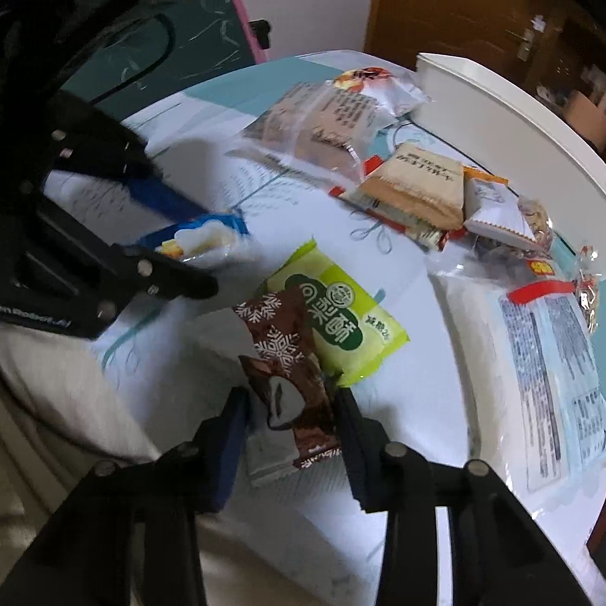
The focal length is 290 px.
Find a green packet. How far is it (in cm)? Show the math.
Location: (355, 333)
Endpoints: (281, 267), (379, 365)
Span in pixels = sqrt((379 - 281)^2 + (365 - 267)^2) = 139 px
Actual span: about 6.5 cm
Distance = focal length * actual span / span in pixels = 290 * 6.5 / 139 = 13.6 cm
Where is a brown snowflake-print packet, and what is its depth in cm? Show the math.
Location: (285, 377)
Endpoints: (264, 295), (305, 467)
Span in pixels = sqrt((305 - 264)^2 + (467 - 295)^2) = 177 px
Actual span: about 7.3 cm
Distance = focal length * actual span / span in pixels = 290 * 7.3 / 177 = 12.0 cm
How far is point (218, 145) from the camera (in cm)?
20.8
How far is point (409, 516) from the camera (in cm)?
5.0
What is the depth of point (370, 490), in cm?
6.6
